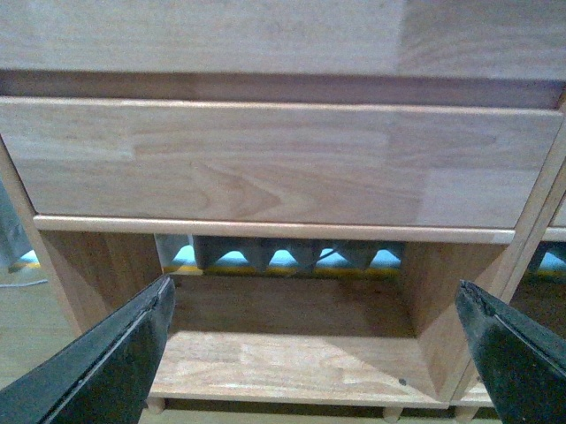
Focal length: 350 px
Q: What distance separates the spot at (503, 189) from the camera? [cm] No need to be exact.
A: 37 cm
Q: Can you estimate how far the spot at (503, 189) is from the spot at (339, 70)? [cm] No need to be exact.
A: 22 cm
Q: How far do you reckon the spot at (384, 410) is from the spot at (165, 323)? [cm] No need to be exact.
A: 71 cm
Q: Which is closer to the camera if you compare the spot at (339, 70) and the spot at (165, 323)?
A: The spot at (165, 323)
Q: Okay, the spot at (509, 243) versus the spot at (384, 410): which one's closer to the camera?
A: The spot at (509, 243)
Q: How far from the camera would you say the spot at (210, 112) is? [cm] No need to be exact.
A: 33 cm
